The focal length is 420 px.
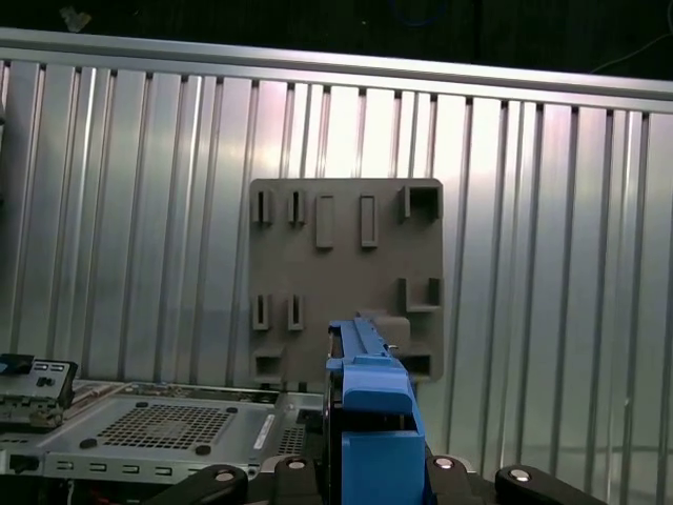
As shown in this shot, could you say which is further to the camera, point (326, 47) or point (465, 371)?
point (326, 47)

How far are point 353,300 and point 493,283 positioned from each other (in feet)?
0.51

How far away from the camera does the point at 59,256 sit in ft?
1.48

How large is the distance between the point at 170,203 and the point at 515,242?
1.247 ft

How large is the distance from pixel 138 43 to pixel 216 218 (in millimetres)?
214

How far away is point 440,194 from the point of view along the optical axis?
409 mm

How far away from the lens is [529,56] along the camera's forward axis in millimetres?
1262

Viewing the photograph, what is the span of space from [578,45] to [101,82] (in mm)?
1368

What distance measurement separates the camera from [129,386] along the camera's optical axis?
419 mm

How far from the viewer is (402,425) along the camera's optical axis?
0.363 ft

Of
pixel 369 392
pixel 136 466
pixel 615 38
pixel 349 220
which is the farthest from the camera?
pixel 615 38

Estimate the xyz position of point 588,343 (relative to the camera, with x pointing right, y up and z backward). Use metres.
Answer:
(0.275, -0.094, -0.451)

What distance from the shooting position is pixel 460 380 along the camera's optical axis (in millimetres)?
451

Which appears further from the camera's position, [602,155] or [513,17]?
[513,17]

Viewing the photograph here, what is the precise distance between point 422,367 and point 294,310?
140 mm

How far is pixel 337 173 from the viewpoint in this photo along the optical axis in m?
0.45

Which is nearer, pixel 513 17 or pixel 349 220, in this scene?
pixel 349 220

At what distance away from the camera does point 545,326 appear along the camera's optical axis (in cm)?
45.2

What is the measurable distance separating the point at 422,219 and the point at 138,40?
0.37 meters

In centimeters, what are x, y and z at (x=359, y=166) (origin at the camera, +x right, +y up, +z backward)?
(2.4, 9.9, -45.4)

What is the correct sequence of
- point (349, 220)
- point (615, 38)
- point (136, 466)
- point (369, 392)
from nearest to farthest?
point (369, 392) → point (136, 466) → point (349, 220) → point (615, 38)

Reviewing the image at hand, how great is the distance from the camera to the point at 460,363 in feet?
1.48

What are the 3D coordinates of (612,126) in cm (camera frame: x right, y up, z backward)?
(30.7, 14.6, -45.9)
